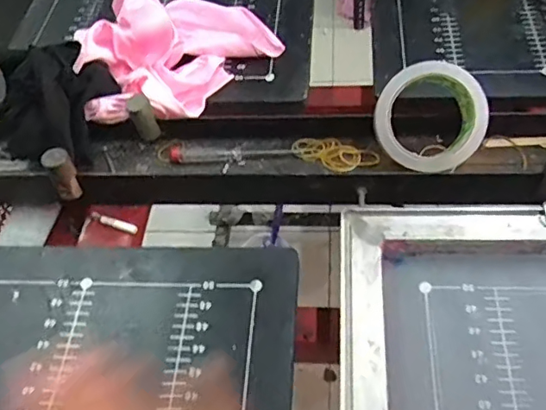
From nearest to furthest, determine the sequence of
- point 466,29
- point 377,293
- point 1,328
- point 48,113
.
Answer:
point 377,293 < point 1,328 < point 48,113 < point 466,29

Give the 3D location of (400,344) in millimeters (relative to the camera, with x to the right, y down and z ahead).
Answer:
(104, 114, 440)

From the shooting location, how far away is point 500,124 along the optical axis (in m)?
0.55

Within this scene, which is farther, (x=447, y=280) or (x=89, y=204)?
(x=89, y=204)

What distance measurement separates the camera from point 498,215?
48.4 cm

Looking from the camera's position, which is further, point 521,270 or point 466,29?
point 466,29

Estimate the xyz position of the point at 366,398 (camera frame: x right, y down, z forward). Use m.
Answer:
(0.070, 0.145, 0.406)

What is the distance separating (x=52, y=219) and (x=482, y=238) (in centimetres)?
48.6

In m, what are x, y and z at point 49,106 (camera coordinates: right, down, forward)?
(-0.226, -0.100, 0.567)

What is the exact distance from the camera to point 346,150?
1.885 feet

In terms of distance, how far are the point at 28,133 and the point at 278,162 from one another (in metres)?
0.27

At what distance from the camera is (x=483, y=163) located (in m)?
0.54

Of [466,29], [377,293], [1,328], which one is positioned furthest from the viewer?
[466,29]

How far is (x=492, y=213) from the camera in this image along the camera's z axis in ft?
1.60

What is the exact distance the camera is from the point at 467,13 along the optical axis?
666 mm

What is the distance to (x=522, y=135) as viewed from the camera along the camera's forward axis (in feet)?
1.84

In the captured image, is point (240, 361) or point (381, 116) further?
point (381, 116)

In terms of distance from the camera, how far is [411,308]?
463mm

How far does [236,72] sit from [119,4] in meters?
0.16

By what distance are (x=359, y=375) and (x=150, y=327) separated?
0.19 m

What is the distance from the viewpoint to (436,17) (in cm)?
69.0

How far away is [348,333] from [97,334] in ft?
0.73

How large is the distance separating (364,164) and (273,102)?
0.14 m
